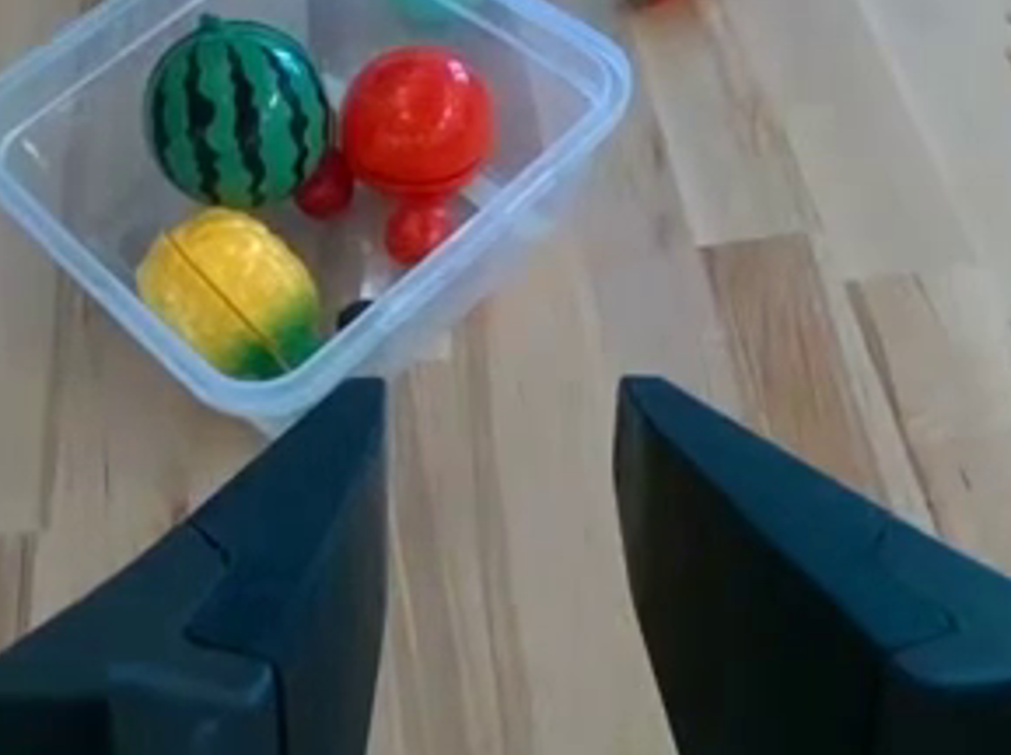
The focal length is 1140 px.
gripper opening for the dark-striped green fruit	6.1 centimeters
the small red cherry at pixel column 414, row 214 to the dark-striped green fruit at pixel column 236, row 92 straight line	7.3 centimeters
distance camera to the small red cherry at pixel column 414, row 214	38.8 centimeters
